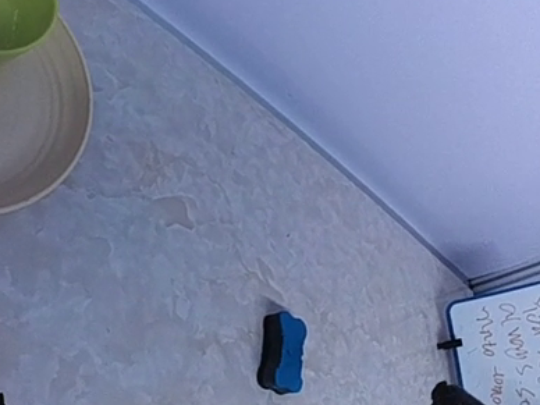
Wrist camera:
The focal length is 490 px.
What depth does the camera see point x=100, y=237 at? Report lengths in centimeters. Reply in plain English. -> Measured from the camera, point x=100, y=237 is 32.7cm away.
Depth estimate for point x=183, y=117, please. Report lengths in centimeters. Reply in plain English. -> The range from the camera to point x=183, y=117 is 44.2cm.
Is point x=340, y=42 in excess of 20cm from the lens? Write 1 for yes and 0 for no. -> 1
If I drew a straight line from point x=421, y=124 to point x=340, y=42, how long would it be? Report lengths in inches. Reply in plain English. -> distance from point x=421, y=124 to point x=340, y=42 is roughly 7.0in
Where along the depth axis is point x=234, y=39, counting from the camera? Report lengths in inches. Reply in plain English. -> Along the camera's viewing axis, point x=234, y=39 is 20.6in out.
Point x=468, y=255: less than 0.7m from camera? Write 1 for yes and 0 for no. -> 0
